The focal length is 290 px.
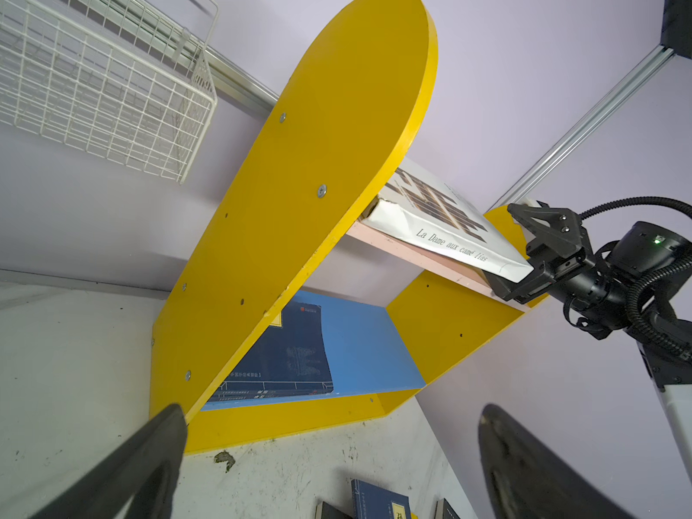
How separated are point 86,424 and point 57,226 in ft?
0.866

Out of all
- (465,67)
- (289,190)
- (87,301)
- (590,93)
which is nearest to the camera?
(289,190)

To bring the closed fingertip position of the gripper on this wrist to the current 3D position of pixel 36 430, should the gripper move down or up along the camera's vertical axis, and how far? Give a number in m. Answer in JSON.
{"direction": "down", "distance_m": 0.135}

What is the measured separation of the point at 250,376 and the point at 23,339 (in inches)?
12.03

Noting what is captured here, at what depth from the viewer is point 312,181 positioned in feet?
0.794

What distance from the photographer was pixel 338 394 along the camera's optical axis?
0.468 m

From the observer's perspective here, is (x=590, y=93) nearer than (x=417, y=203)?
No

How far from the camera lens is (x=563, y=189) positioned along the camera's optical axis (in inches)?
29.79

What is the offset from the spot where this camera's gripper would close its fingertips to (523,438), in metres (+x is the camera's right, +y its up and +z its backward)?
(0.051, 0.006, 0.015)

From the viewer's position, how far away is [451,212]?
0.339 m

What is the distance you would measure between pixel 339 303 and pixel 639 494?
2.228 ft

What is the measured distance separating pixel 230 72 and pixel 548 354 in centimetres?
84.6

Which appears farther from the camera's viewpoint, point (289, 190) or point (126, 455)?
point (289, 190)

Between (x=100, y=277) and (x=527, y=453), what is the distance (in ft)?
2.084

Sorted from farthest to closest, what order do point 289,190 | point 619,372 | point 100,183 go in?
point 619,372 → point 100,183 → point 289,190

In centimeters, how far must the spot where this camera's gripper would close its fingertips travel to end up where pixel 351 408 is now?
61.5

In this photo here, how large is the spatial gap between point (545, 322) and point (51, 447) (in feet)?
3.040

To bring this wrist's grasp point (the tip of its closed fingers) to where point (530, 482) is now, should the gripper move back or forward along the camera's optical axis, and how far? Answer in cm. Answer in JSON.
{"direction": "back", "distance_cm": 1.9}

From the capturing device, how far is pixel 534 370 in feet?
2.416

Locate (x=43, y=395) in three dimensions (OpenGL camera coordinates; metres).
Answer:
(-0.372, -0.156, -0.345)

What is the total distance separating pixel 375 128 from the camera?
20.2 cm

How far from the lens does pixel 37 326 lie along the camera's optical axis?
1.260 feet

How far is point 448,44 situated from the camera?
464mm

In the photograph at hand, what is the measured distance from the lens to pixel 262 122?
0.431 meters

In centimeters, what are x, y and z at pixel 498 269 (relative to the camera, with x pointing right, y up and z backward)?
(18.2, -1.1, -35.8)

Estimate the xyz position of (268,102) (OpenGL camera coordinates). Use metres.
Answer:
(-0.105, 0.199, -0.388)
